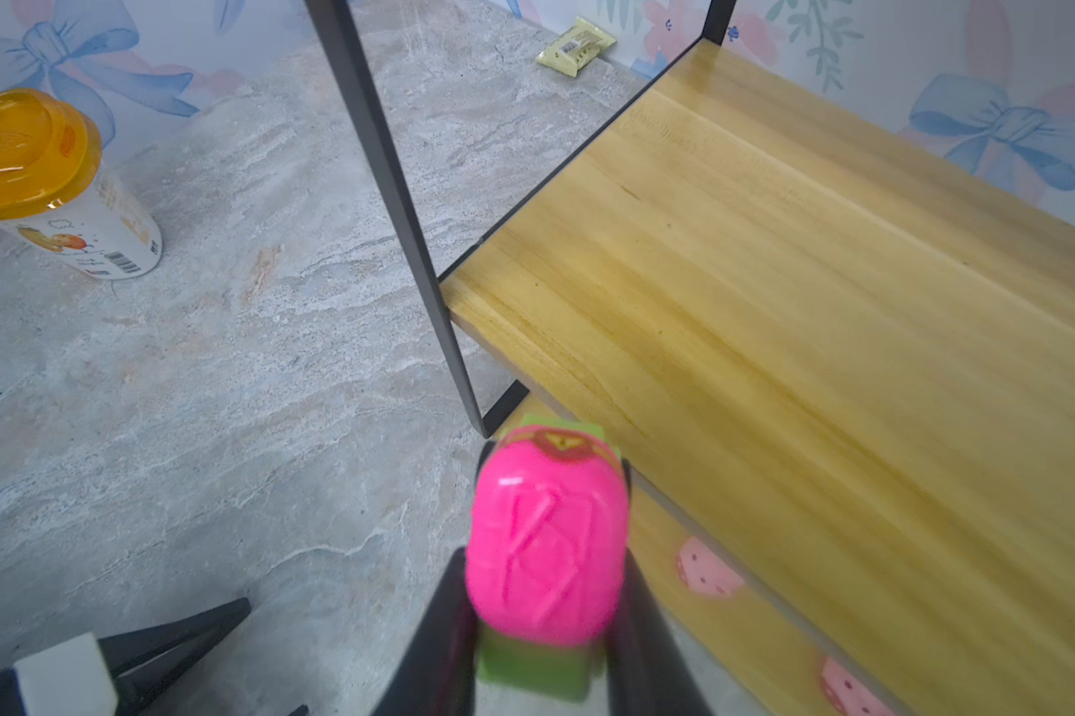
Any idea how wide the pink-green car is? Answer: 1.0 inches.
Tell which is farther away: the shelf or the pink-green car. Answer: The shelf.
